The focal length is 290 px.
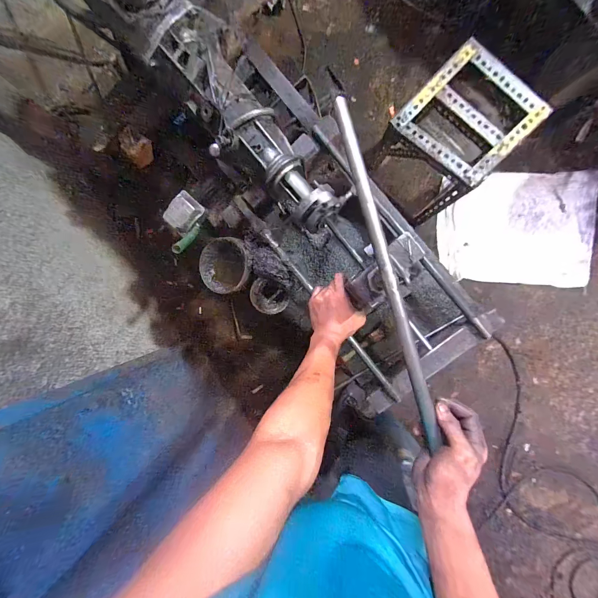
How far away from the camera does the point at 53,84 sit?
4.226ft

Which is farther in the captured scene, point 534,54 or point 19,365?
point 534,54

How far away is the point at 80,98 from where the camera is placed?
135.2 centimetres

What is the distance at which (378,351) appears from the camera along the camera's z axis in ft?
2.003

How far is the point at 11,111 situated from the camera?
103.3 cm

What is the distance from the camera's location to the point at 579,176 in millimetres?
1061

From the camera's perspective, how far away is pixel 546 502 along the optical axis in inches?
47.68

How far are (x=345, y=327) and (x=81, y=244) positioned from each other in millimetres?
1125

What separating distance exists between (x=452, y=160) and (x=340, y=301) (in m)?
0.453

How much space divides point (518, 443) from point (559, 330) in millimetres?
503

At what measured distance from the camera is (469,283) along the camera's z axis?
1196mm

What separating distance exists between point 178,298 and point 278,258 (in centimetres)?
94.3

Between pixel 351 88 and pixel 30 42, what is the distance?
131.2 cm

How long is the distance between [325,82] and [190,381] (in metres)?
1.240

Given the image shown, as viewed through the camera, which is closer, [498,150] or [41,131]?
[498,150]

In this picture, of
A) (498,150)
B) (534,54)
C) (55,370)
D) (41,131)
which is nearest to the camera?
(498,150)

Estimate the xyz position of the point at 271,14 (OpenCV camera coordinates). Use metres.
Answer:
(-0.113, -1.185, 1.192)

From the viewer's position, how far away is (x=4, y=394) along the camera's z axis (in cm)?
64.7

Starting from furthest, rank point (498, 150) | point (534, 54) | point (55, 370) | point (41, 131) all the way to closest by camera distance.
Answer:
point (41, 131)
point (534, 54)
point (55, 370)
point (498, 150)

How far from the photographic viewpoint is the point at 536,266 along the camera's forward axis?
1163 mm

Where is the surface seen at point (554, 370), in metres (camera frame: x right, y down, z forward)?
(1.031, 0.288, 1.156)

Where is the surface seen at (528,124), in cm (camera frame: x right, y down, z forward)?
(52.4, -39.8, 65.5)

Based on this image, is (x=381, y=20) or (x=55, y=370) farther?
(x=381, y=20)
